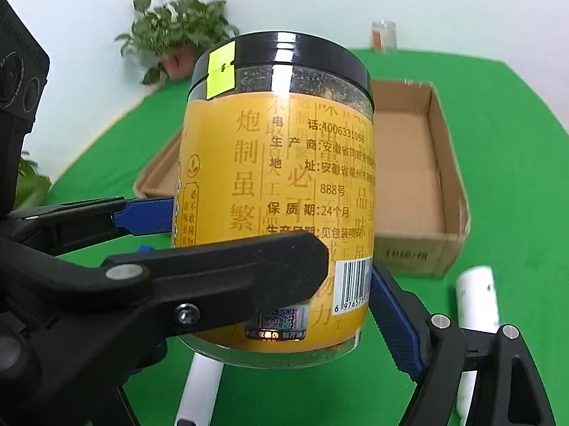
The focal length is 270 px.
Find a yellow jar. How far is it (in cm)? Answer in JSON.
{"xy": [277, 151], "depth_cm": 8.6}
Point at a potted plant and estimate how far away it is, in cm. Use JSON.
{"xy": [178, 30], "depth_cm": 79.2}
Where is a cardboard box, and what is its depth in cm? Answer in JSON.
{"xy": [421, 199], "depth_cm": 34.3}
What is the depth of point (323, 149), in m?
0.089
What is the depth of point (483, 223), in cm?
29.3
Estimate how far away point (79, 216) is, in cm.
10.1
